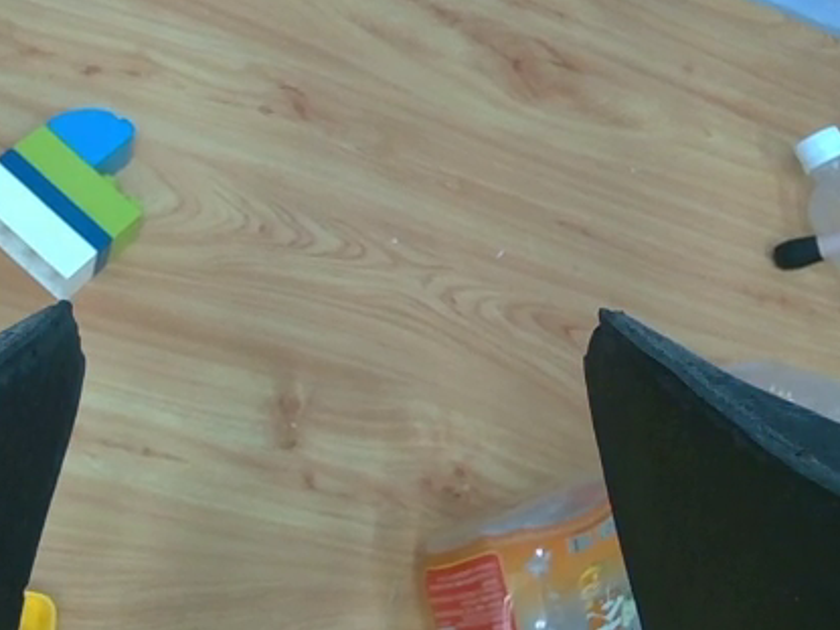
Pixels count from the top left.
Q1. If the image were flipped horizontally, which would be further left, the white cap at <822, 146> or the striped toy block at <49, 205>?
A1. the white cap

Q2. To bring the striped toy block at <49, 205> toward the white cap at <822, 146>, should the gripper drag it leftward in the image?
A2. no

